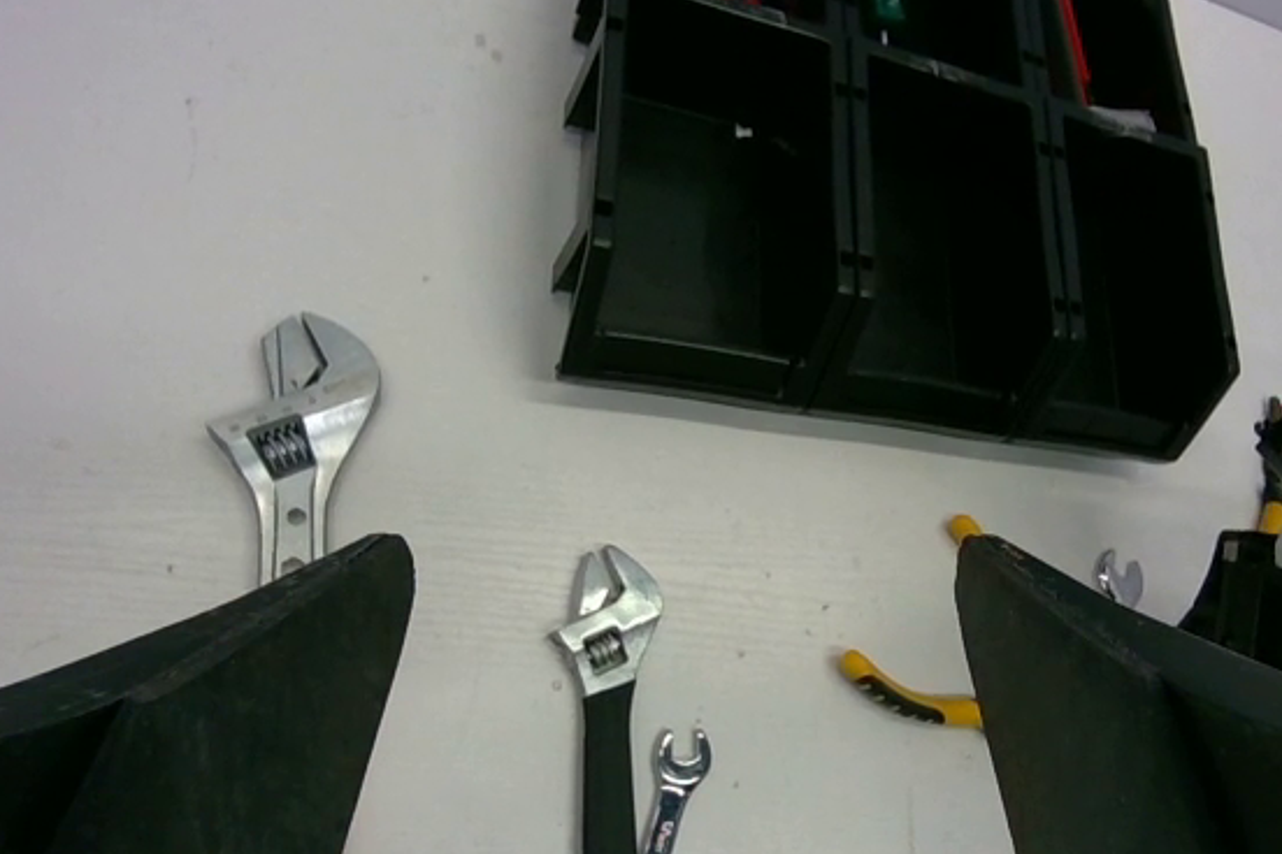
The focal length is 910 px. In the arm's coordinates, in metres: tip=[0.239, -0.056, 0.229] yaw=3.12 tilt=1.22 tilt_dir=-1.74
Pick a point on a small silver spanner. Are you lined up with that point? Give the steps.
Small silver spanner: at (676, 776)
Spot straight below the gripper: (479, 666)
Error right in the image ≈ 0.086 m
Error up in the image ≈ -0.043 m
Image right, in the arm's axes = (cos(yaw), sin(yaw)) = (cos(3.12), sin(3.12)) = (-1.000, 0.022)
Image up, in the arm's axes = (-sin(yaw), cos(yaw)) = (-0.022, -1.000)
Move = error right * image right + error up * image up = 0.086 * (-1.000, 0.022) + (-0.043) * (-0.022, -1.000) = (-0.085, 0.045) m
New position = tip + move = (0.239, -0.056) + (-0.085, 0.045) = (0.154, -0.011) m
Distance to move = sqrt((-0.085)^2 + 0.045^2) = 0.096 m
Lined up (within 0.02 m)? 0.096 >= 0.02, so no
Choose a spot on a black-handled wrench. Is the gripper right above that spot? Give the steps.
Black-handled wrench: at (614, 604)
Spot straight below the gripper: (479, 666)
Error right in the image ≈ 0.053 m
Error up in the image ≈ 0.027 m
Image right, in the arm's axes = (cos(yaw), sin(yaw)) = (cos(3.12), sin(3.12)) = (-1.000, 0.022)
Image up, in the arm's axes = (-sin(yaw), cos(yaw)) = (-0.022, -1.000)
Move = error right * image right + error up * image up = 0.053 * (-1.000, 0.022) + 0.027 * (-0.022, -1.000) = (-0.054, -0.026) m
New position = tip + move = (0.239, -0.056) + (-0.054, -0.026) = (0.185, -0.082) m
Distance to move = sqrt((-0.054)^2 + (-0.026)^2) = 0.060 m
Lined up (within 0.02 m)? 0.060 >= 0.02, so no
